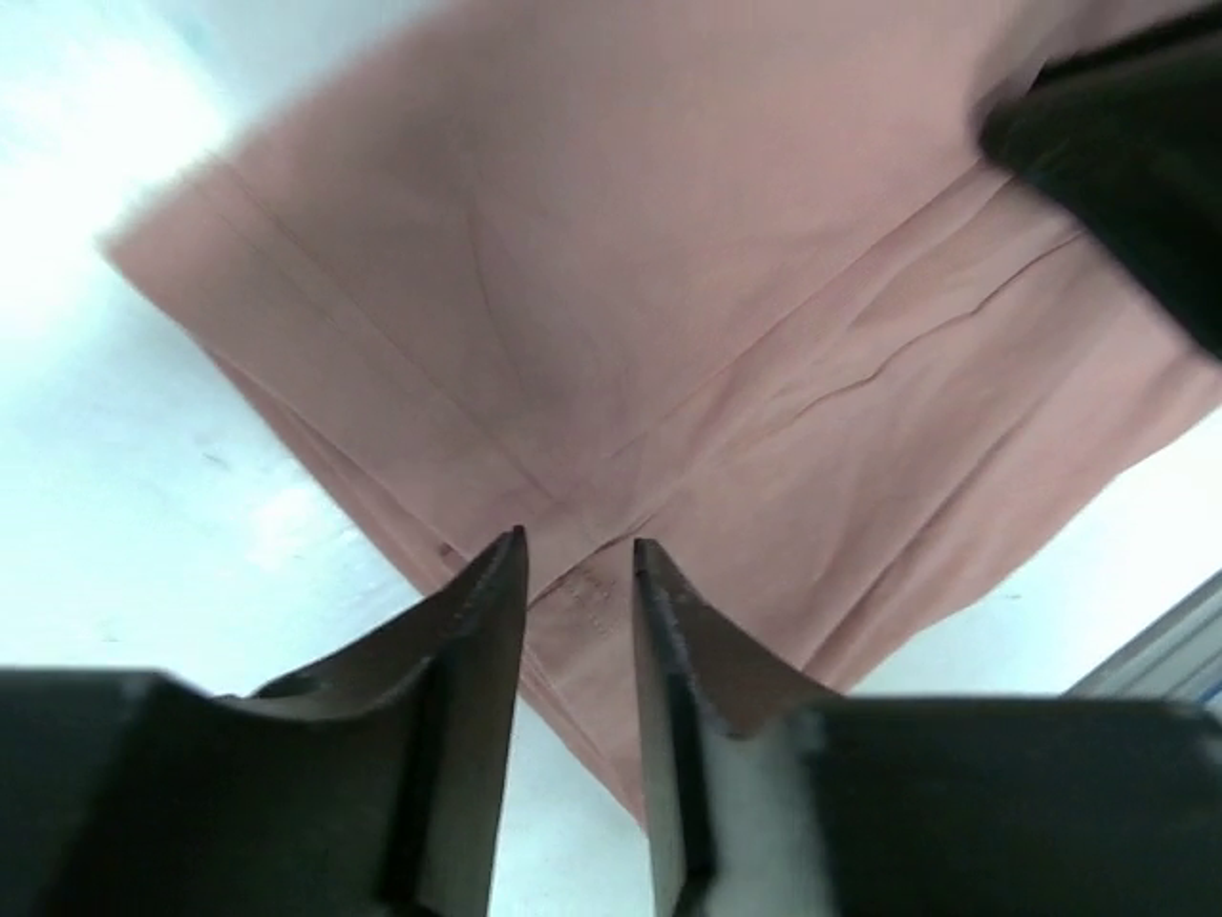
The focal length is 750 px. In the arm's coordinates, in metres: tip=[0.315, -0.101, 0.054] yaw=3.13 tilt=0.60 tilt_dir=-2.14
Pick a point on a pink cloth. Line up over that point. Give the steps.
Pink cloth: pixel (680, 272)
Where the gripper would land: (526, 470)
Gap right in the picture ≈ 0.039 m
Gap up in the picture ≈ 0.047 m
Picture right, in the arm's axes = (cos(yaw), sin(yaw)) = (cos(3.13), sin(3.13)) = (-1.000, 0.012)
Picture up, in the arm's axes = (-sin(yaw), cos(yaw)) = (-0.012, -1.000)
Move = gap right * picture right + gap up * picture up = 0.039 * (-1.000, 0.012) + 0.047 * (-0.012, -1.000) = (-0.040, -0.047) m
New position = tip + move = (0.315, -0.101) + (-0.040, -0.047) = (0.275, -0.148) m
Length of the move = sqrt((-0.040)^2 + (-0.047)^2) = 0.062 m
Lined up to begin with (within 0.02 m)? 0.062 >= 0.02, so no
